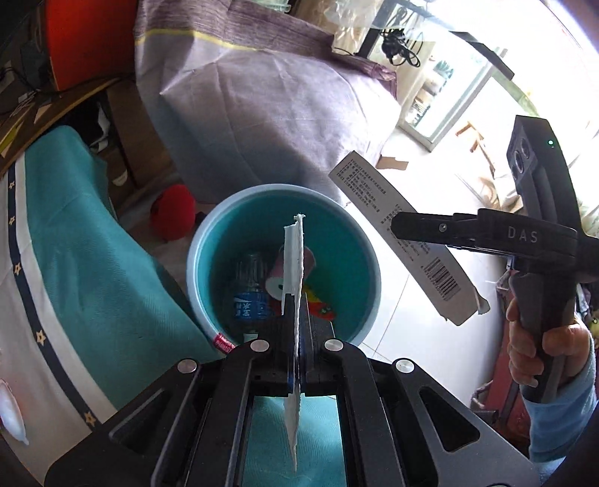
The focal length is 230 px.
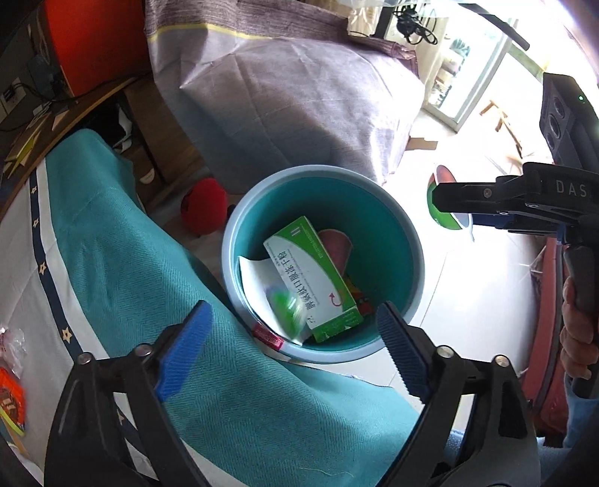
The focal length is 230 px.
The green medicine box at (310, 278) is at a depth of 12 inches.
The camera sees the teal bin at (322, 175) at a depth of 11 inches.
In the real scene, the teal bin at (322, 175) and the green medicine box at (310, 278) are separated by 5 inches, point to point.
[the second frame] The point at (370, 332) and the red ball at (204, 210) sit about 21 inches from each other.
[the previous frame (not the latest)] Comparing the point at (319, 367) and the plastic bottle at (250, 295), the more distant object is the plastic bottle at (250, 295).
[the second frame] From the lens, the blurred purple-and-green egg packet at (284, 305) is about 12 inches away.
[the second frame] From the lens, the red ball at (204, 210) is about 24 inches away.
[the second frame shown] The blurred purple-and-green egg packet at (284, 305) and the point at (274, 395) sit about 6 inches from each other.
